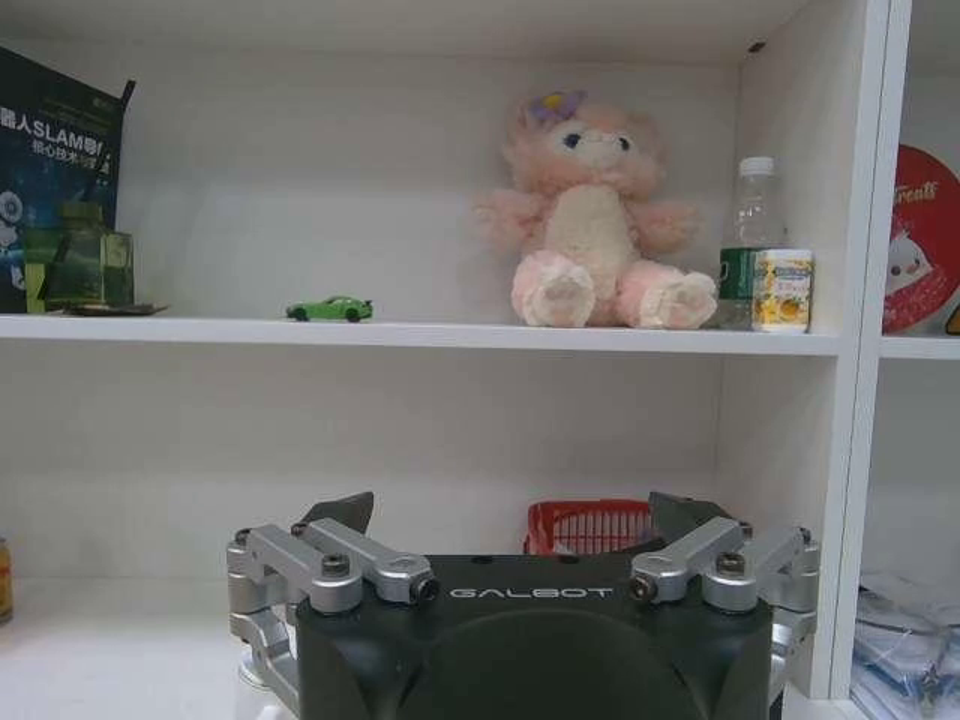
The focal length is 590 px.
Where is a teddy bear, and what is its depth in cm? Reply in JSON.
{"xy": [581, 218], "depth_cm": 62.3}
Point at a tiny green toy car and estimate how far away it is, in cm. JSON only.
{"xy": [335, 308], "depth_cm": 56.4}
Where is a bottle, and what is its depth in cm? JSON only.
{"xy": [755, 225], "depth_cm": 60.3}
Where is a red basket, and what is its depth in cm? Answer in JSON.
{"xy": [575, 525], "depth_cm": 76.7}
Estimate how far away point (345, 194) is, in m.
0.730
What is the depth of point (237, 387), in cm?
75.0
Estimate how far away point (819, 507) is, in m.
0.545
